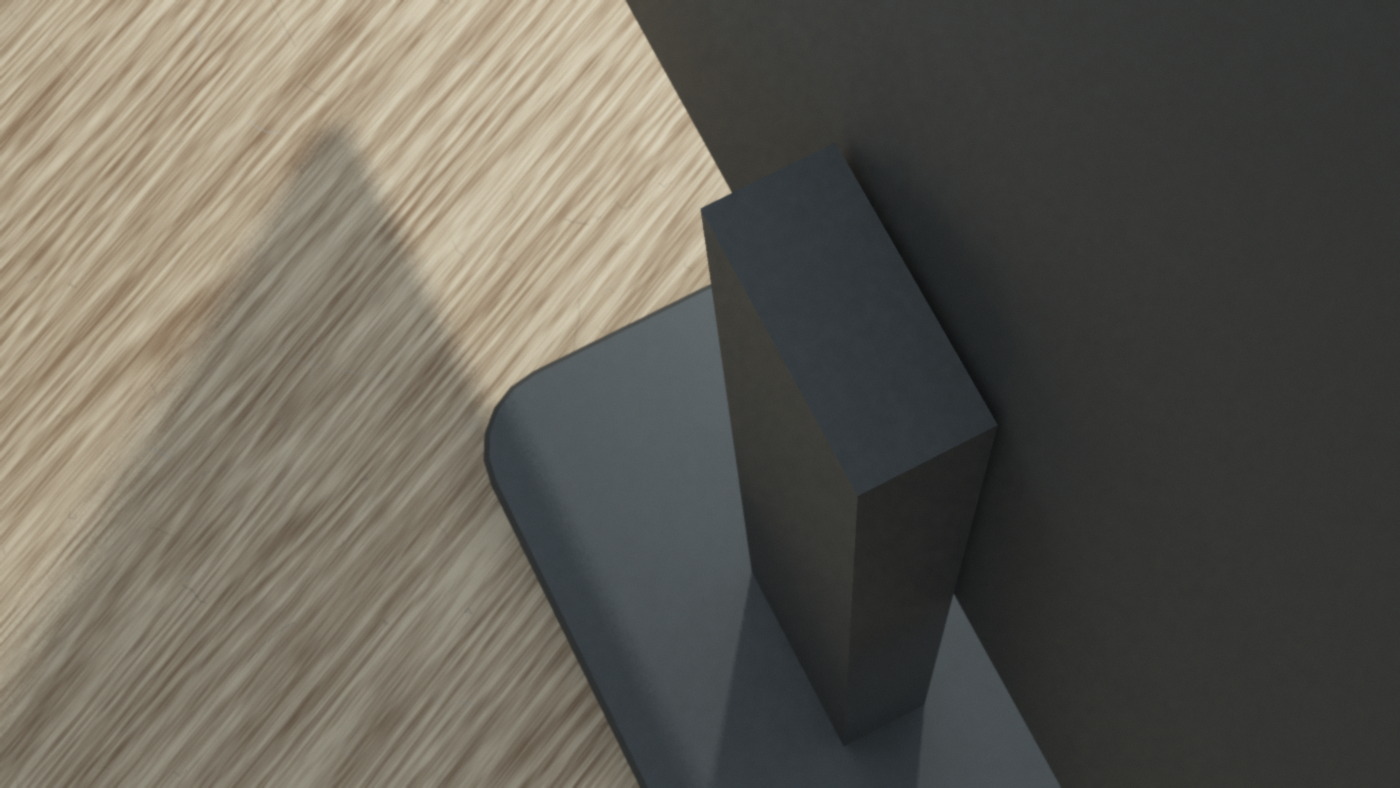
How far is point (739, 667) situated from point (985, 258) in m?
0.32

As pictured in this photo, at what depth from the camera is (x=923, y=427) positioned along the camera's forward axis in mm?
353

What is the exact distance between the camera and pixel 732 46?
1.392ft

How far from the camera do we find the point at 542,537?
0.63 m

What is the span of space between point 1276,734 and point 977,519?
131 millimetres

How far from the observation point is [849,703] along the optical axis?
1.777 feet

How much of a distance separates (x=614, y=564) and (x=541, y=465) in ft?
0.12

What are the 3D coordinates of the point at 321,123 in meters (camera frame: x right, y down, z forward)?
(-0.116, -0.083, 0.682)

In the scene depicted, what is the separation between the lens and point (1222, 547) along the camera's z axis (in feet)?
0.89

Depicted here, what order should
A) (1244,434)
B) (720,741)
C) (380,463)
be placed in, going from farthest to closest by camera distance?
(380,463) > (720,741) > (1244,434)

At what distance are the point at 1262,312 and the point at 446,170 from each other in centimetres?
47.8

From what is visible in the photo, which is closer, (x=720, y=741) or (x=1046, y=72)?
(x=1046, y=72)

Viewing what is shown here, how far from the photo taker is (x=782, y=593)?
0.56 metres

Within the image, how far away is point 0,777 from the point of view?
2.058 ft

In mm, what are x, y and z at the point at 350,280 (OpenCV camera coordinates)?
(-105, -34, 666)

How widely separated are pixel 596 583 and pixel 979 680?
4.31 inches

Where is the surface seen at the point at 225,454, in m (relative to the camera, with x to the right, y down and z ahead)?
(-0.139, 0.018, 0.652)

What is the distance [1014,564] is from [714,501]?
234 millimetres

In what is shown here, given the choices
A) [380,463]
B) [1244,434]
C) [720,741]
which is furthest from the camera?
[380,463]

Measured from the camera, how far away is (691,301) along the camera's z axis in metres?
0.65

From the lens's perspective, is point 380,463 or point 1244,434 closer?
point 1244,434

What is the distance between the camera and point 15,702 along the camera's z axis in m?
0.63
